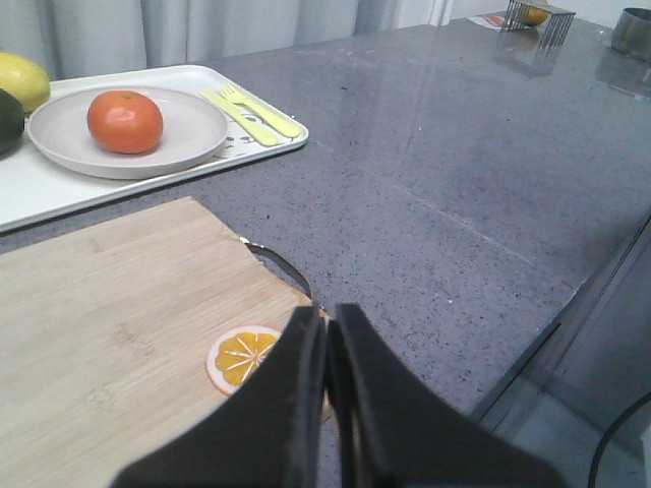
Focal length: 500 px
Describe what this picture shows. A dark speckled table holds a wooden board with a citrus slice on it and a white tray with a round reddish-orange item on a plate beside yellow cutlery, with more objects at the far edge.
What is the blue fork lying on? The fork is yellow, not blue, and it is lying on the white tray.
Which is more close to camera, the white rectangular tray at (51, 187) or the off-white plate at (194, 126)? The white rectangular tray
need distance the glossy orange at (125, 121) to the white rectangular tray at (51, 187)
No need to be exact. 91 mm
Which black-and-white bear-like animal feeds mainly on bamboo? The giant panda
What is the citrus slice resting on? The citrus slice is resting on the wooden cutting board.
